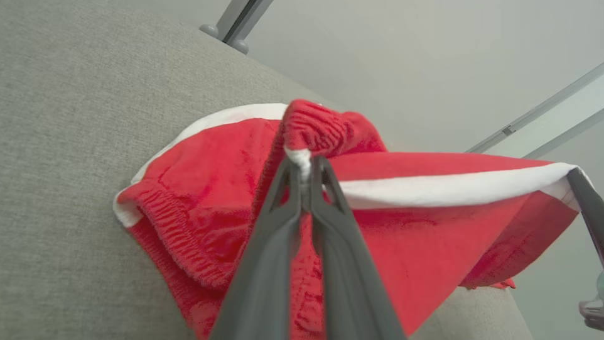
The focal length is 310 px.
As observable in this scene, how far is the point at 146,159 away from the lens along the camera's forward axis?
206mm

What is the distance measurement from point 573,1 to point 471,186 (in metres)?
0.932

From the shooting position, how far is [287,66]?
747 millimetres

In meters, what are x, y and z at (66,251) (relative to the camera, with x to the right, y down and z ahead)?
(-0.115, 0.039, 0.154)

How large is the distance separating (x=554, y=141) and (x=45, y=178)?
54.70 inches

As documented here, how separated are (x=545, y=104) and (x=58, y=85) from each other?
1.323 metres

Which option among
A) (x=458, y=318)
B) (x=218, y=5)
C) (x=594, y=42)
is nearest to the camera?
(x=458, y=318)

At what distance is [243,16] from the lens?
0.636m

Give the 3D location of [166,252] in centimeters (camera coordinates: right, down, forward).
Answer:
(-7.6, 4.6, 17.9)

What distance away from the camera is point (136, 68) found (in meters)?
0.246

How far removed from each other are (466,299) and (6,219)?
0.446 meters

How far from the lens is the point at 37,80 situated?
188 millimetres

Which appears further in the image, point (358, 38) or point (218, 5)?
point (358, 38)

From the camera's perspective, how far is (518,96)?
38.66 inches

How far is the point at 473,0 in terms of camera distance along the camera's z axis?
67.6 centimetres

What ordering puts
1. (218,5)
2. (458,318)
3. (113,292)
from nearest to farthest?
(113,292), (458,318), (218,5)

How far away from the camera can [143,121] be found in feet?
0.723

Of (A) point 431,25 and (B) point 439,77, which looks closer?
(A) point 431,25

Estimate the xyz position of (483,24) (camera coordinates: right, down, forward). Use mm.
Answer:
(468, -374, 734)

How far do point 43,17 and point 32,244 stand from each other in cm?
17.7

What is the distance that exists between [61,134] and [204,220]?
97 millimetres

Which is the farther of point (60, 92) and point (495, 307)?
point (495, 307)

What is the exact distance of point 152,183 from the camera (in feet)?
0.604
